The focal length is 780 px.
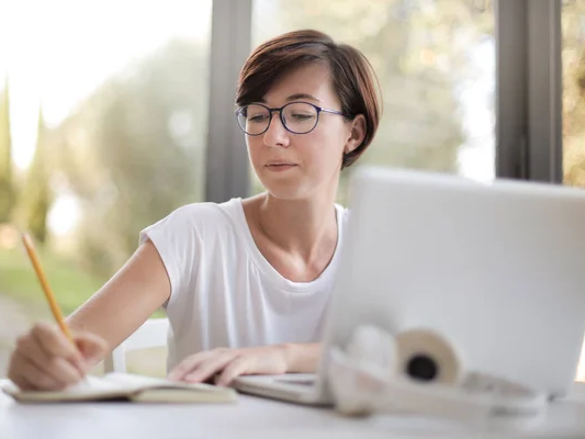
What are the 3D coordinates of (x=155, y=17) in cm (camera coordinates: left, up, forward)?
(50, 73, 281)

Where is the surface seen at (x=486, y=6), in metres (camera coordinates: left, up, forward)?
(-0.68, 0.75, 2.74)

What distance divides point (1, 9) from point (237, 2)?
0.95 meters

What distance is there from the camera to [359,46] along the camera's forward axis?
2831 millimetres

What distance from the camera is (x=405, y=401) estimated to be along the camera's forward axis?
75cm

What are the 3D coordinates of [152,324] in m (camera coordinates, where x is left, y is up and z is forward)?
(0.30, -0.22, 1.65)

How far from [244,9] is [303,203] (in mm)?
1131

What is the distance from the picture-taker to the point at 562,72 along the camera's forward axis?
260 cm

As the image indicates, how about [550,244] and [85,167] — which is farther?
[85,167]

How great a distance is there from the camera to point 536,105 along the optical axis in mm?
2580

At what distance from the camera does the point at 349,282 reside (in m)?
0.82

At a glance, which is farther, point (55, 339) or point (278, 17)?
point (278, 17)

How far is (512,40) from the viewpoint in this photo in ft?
8.63

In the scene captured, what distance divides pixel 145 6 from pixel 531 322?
7.32ft

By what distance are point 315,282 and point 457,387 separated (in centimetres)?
77

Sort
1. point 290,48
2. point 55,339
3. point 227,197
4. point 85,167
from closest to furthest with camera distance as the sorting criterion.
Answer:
point 55,339 → point 290,48 → point 227,197 → point 85,167

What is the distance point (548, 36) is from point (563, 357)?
6.05ft

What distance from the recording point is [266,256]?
162 cm

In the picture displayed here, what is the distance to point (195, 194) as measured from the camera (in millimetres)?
2815

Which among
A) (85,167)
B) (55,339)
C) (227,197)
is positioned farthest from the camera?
(85,167)

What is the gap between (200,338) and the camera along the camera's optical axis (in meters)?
1.58

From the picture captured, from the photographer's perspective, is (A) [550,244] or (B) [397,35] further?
(B) [397,35]

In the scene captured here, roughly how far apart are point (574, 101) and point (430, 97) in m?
0.50
